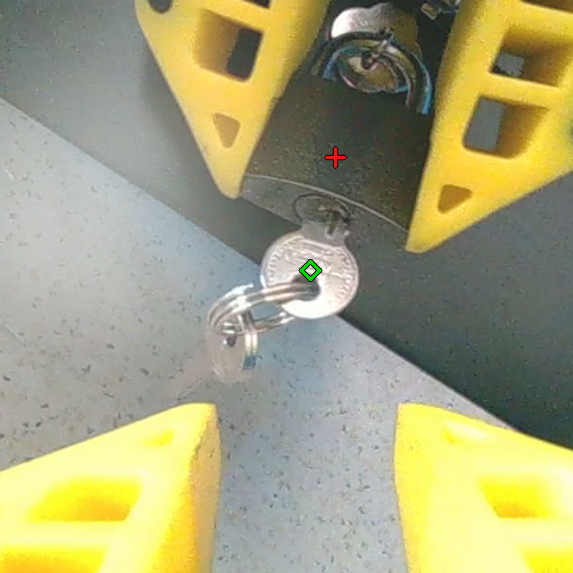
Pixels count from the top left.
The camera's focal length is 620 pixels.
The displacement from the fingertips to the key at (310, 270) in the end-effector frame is 0.1 centimeters right, 1.3 centimeters up and 2.5 centimeters forward.
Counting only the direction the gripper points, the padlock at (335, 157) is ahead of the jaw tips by 3.3 centimeters.
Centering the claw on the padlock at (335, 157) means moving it 0.5 centimeters right and 3.2 centimeters up.
